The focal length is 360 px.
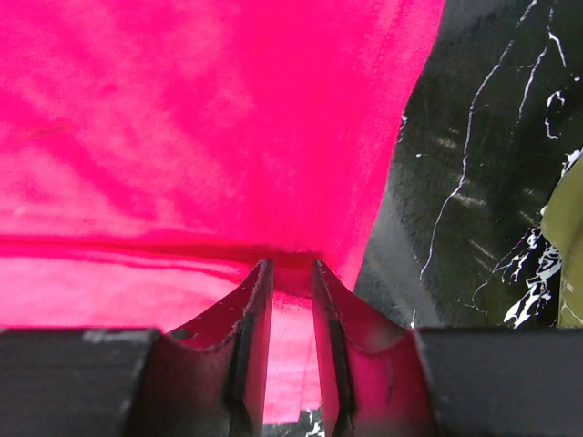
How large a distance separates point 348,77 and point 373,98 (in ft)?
0.039

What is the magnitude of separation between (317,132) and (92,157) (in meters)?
0.078

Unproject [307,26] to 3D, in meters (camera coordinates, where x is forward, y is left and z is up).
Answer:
(0.112, -0.004, 0.062)

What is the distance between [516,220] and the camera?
0.181m

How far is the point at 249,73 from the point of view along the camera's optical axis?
0.115 m

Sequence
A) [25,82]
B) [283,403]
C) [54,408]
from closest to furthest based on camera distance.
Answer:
[54,408] → [25,82] → [283,403]

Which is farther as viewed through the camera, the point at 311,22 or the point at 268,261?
the point at 268,261

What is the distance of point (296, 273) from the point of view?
15.8 centimetres

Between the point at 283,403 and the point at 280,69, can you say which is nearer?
the point at 280,69

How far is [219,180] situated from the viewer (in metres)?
0.132

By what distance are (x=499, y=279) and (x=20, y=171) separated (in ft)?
0.753

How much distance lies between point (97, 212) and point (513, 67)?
0.169 metres

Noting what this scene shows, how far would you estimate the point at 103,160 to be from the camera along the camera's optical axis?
0.121 metres

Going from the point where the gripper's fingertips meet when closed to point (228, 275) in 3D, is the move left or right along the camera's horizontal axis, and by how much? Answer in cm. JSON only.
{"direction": "left", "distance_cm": 2.7}

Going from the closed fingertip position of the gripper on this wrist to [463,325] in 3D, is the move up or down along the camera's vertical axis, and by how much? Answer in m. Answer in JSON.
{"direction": "down", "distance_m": 0.043}

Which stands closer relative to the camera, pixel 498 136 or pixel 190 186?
pixel 190 186

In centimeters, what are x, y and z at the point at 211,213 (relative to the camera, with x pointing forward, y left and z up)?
(13.7, 3.2, 0.3)

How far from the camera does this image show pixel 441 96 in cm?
13.9

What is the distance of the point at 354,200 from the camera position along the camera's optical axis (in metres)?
0.144

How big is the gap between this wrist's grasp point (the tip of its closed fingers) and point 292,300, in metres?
0.024

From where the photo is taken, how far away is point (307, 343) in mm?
182

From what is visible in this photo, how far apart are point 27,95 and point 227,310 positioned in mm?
90

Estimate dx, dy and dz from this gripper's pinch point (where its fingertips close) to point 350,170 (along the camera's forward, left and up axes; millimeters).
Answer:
(-12, -23, 39)

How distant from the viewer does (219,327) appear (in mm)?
81

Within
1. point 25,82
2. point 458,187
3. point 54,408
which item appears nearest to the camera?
point 54,408

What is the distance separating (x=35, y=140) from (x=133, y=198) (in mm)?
34

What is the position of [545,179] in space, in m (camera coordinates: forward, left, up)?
(0.171, -0.121, 0.021)
